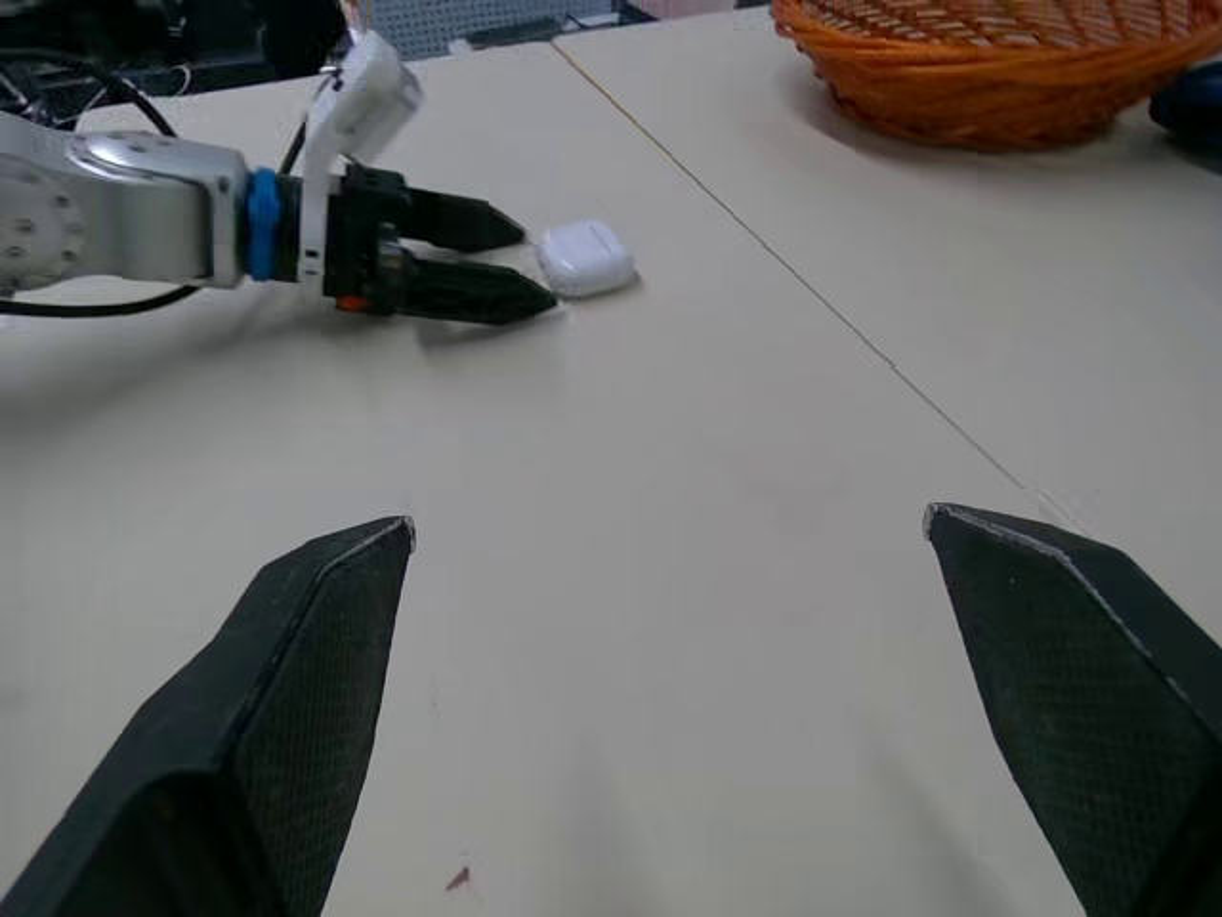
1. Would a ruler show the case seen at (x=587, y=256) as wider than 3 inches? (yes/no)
no
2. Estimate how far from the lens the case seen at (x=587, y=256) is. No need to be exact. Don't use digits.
fifteen inches
